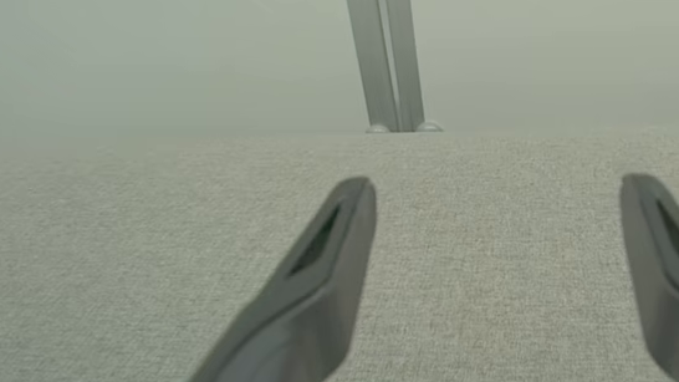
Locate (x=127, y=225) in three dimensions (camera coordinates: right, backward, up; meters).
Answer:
(-0.133, -0.435, -0.022)

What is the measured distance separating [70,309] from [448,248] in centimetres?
20.4

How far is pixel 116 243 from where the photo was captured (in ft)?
1.366

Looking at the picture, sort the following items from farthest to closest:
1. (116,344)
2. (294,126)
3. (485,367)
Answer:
(294,126) > (116,344) > (485,367)

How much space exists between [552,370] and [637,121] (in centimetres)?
57.2

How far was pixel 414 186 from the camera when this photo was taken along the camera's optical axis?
413 mm

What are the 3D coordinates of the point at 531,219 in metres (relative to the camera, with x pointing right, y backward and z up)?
(0.112, -0.351, -0.018)

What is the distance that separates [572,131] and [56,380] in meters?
0.365

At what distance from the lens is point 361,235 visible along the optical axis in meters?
0.105

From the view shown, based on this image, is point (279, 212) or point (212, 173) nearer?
point (279, 212)

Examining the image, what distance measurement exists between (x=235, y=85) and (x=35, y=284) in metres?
0.516

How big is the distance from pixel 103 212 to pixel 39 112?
61.0 centimetres

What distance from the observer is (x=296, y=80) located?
841mm

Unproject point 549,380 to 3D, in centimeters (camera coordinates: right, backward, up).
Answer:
(8.8, -25.5, -8.1)

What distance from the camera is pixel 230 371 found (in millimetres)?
79

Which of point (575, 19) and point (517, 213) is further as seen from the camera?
point (575, 19)

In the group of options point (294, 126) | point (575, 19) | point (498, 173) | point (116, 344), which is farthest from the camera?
point (294, 126)

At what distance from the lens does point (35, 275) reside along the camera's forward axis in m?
0.404

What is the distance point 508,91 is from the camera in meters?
0.762

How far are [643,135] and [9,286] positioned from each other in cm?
42.4

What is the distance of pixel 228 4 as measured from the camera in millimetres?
813

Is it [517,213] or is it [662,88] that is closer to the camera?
[517,213]

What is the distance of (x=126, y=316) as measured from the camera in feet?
1.149
